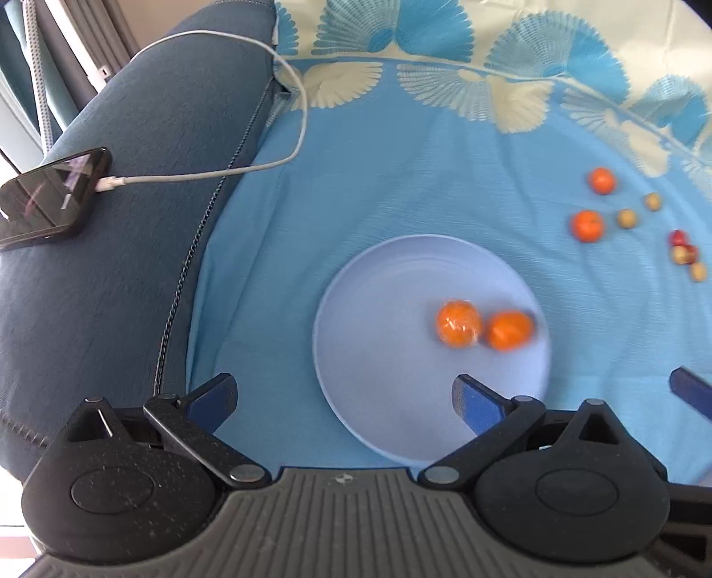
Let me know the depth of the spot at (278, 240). Relative to the camera, the spot at (278, 240) sits at a depth of 33.4 centimeters.
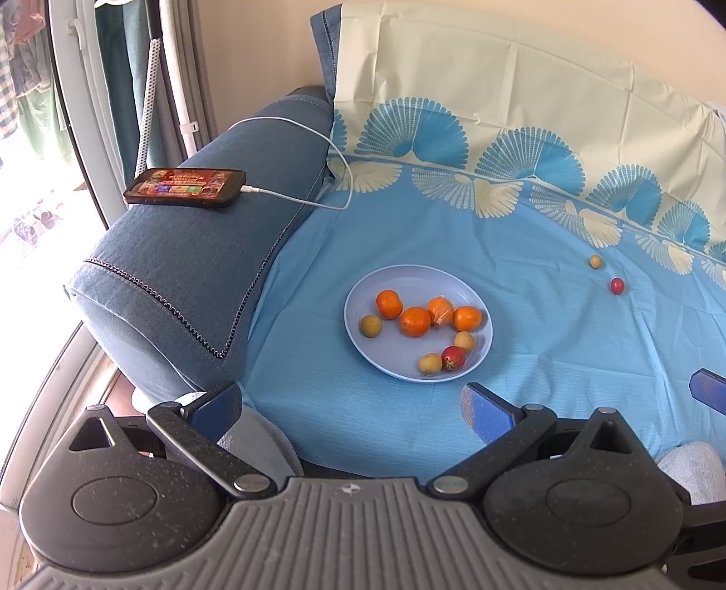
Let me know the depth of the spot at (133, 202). Relative to the camera, the spot at (133, 202) sits at a depth of 36.1 centimeters.
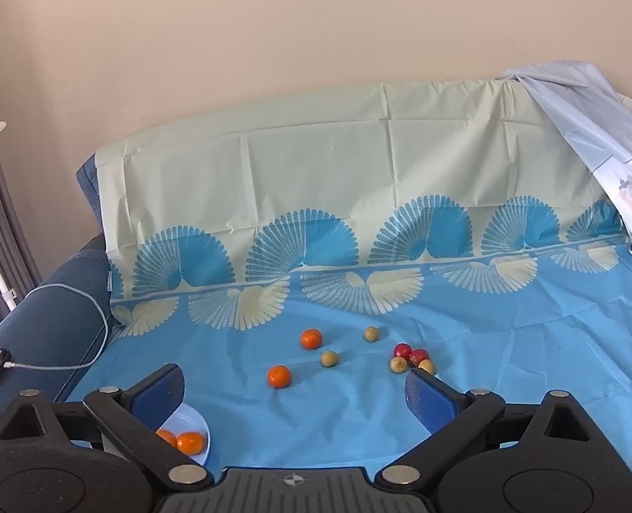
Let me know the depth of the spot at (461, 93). Relative to the camera, the spot at (461, 93) sits at a depth of 78.5 centimeters.
